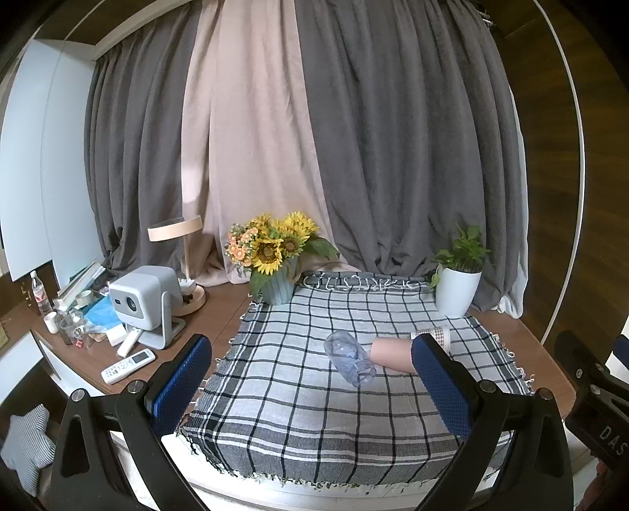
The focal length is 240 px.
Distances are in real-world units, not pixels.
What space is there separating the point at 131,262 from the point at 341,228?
0.946 meters

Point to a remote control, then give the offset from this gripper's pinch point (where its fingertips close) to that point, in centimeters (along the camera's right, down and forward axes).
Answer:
(128, 361), offset (-45.2, 19.8, 30.4)

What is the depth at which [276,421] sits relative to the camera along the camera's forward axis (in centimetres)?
36.1

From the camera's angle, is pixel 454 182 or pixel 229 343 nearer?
pixel 229 343

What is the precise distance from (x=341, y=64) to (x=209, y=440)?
3.168 feet

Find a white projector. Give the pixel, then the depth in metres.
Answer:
(144, 300), 0.455 metres

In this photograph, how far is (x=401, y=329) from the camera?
0.610 meters

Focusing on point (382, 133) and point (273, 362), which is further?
point (382, 133)

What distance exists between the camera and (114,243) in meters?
0.917

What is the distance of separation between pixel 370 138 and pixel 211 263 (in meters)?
0.737

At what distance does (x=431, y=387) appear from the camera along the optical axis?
0.085 m

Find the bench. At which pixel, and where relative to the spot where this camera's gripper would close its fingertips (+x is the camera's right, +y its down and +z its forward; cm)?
[507, 326], offset (61.6, 15.2, 43.1)

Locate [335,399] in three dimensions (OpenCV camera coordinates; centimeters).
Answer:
(4.4, 25.1, 40.9)

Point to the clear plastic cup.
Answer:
[349, 358]

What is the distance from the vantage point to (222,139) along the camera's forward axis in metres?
0.671

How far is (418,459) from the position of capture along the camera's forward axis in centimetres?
27.0

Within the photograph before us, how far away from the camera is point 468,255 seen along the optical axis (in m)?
0.575

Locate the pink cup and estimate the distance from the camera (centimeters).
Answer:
(390, 355), 45.6 centimeters

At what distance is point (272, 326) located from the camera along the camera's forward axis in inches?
25.03

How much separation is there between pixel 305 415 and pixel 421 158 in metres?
0.704

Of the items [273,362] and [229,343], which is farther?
[229,343]

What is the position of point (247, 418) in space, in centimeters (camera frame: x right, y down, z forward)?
(-11.6, 27.2, 36.4)
